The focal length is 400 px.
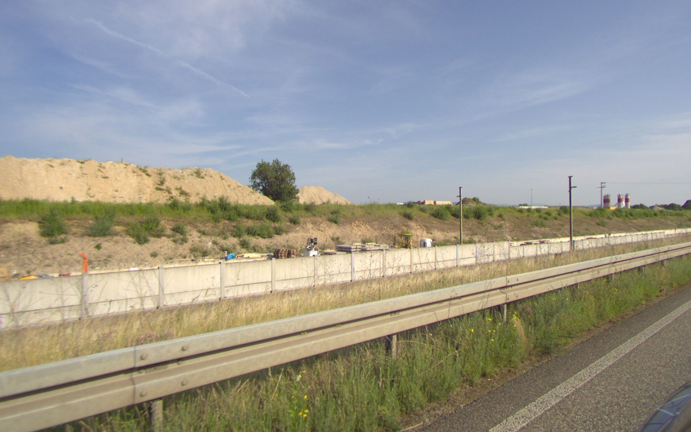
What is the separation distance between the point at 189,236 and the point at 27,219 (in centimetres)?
1464

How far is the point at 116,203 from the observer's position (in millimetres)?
45736

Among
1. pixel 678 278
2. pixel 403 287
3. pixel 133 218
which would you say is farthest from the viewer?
pixel 133 218

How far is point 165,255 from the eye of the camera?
4006 centimetres

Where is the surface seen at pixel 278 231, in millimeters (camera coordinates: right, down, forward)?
(-8658, 1889, 51348)

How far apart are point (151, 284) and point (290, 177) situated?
6477 cm

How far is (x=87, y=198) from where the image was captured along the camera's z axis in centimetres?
5236

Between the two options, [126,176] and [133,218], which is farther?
[126,176]

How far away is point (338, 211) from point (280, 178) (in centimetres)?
2067

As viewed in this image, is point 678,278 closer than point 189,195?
Yes

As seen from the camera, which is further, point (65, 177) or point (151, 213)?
point (65, 177)

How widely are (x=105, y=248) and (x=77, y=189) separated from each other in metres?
20.7

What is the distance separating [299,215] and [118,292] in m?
43.4

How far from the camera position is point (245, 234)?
159 ft

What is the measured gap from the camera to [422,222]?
228ft

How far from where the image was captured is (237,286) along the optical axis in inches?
699

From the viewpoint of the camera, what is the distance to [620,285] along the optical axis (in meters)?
7.47

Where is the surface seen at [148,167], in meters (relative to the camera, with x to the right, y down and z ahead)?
(-31.43, -7.40, 63.77)

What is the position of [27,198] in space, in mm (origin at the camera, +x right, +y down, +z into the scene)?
(-31829, -1710, 40116)

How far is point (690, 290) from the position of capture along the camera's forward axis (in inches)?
309

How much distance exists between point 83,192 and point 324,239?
3238 centimetres

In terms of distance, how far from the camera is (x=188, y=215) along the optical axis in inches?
1897

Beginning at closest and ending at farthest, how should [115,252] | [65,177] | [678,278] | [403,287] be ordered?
[678,278] < [403,287] < [115,252] < [65,177]
